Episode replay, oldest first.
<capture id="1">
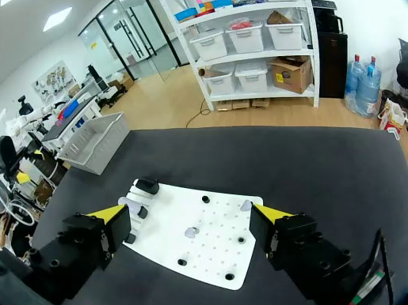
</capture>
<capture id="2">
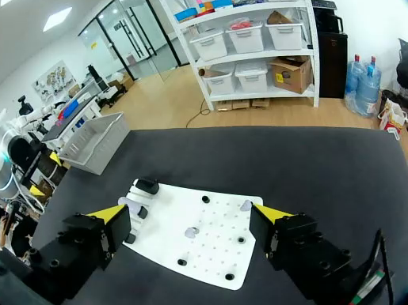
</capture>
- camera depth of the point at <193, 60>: 140cm.
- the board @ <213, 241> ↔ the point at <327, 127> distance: 34cm.
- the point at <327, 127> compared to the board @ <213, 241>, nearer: The board @ <213, 241>.
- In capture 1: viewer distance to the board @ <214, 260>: 22cm.
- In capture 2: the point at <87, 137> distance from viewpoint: 67cm.
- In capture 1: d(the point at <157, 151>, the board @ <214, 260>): 31cm.
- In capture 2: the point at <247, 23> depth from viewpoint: 95cm.
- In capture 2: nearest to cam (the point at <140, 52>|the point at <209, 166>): The point at <209, 166>.
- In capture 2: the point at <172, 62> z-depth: 331cm.
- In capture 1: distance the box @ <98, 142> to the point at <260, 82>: 141cm.
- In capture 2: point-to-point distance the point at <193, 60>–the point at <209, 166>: 138cm.
